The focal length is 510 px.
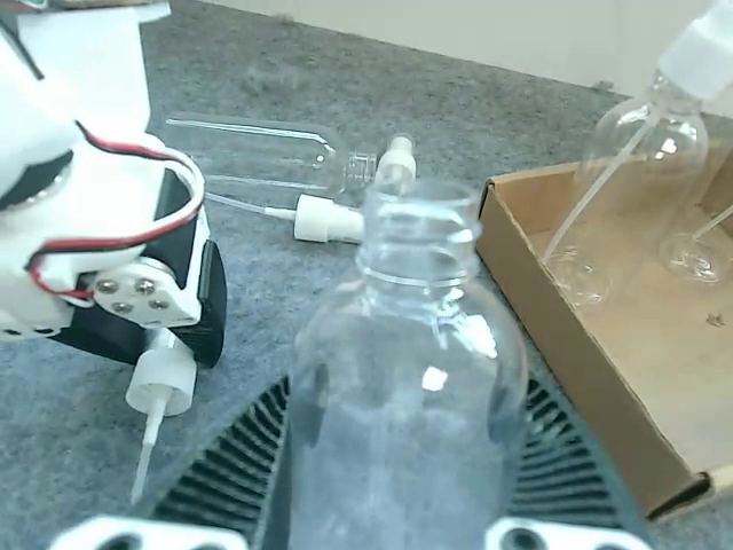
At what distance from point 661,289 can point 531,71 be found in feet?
0.75

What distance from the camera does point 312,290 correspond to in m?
0.25

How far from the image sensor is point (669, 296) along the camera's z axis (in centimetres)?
25.9

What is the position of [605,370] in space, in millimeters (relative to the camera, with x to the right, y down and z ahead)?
(81, 34, 188)

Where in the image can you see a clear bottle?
[406,332]

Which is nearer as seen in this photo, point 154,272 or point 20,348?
point 154,272

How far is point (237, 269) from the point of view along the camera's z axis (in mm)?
255

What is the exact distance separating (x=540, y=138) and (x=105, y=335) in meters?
0.29

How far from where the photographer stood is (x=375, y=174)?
1.028 feet

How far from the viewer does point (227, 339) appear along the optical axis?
0.23m

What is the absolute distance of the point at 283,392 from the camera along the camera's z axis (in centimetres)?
13.1

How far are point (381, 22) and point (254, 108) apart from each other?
14.9 cm

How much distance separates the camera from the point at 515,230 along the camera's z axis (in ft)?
0.75

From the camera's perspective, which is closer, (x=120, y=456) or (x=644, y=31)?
(x=120, y=456)

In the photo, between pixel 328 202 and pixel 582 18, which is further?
pixel 582 18

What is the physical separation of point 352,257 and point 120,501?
0.14 metres

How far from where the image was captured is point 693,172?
0.19 meters

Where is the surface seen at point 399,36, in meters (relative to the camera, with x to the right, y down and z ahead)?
(0.016, -0.200, 0.433)
